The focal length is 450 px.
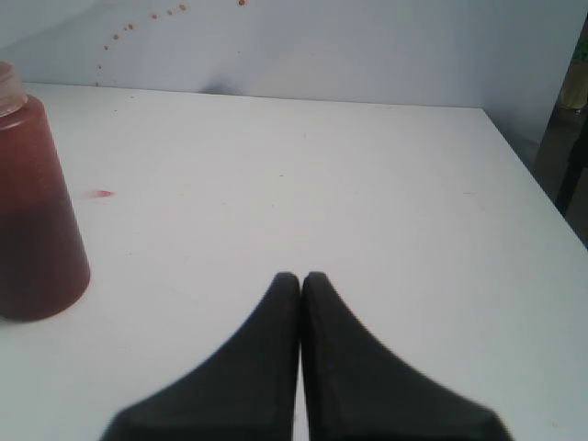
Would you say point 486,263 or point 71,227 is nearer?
point 71,227

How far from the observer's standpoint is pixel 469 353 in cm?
32.3

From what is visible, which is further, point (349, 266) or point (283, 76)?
point (283, 76)

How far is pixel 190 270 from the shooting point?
37.7 centimetres

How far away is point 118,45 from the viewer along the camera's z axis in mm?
665

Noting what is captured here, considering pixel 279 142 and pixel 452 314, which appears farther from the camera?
pixel 279 142

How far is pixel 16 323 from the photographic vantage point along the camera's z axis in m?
0.32

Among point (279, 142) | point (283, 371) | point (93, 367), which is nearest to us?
point (283, 371)

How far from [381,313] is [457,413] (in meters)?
0.30

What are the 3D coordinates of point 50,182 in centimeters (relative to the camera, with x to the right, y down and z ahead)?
(-15.7, -1.3, 29.6)

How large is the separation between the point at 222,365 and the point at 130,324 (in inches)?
11.15

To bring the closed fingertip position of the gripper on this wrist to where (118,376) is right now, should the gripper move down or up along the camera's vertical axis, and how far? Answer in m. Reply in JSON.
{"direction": "down", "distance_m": 0.078}

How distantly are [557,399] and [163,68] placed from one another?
0.62 meters

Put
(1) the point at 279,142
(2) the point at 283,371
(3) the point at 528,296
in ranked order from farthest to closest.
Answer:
(1) the point at 279,142 → (3) the point at 528,296 → (2) the point at 283,371

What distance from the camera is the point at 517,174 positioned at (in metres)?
0.54

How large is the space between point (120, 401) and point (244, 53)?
1.675ft

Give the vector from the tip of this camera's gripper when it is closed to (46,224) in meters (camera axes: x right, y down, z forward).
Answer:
(-0.164, -0.019, 0.181)

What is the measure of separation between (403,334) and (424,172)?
0.25 m

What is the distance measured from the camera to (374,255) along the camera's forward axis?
0.40 metres

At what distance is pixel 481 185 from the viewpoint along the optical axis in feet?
1.69

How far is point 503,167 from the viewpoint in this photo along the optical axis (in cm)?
55.1

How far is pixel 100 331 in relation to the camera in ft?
1.05

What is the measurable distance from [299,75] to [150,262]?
39.9 centimetres

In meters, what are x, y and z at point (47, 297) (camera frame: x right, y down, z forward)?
(-0.172, 0.067, 0.321)

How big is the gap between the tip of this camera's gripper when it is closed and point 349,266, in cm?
27.5

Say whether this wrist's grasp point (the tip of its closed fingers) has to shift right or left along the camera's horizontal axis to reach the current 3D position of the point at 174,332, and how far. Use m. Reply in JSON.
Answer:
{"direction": "left", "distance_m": 0.086}

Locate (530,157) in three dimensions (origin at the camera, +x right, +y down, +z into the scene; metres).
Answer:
(0.360, -0.067, 0.693)
